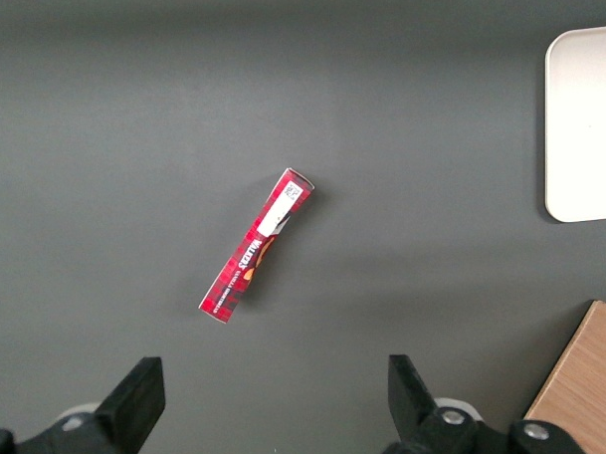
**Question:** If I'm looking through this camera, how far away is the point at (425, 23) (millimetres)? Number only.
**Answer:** 521

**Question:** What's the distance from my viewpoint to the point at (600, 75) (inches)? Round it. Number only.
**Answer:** 21

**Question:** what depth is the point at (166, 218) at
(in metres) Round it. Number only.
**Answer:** 0.56

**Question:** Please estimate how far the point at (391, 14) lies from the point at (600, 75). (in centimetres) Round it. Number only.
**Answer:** 30

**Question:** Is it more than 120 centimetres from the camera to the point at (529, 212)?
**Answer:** No.

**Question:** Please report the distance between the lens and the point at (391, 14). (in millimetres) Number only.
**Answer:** 519

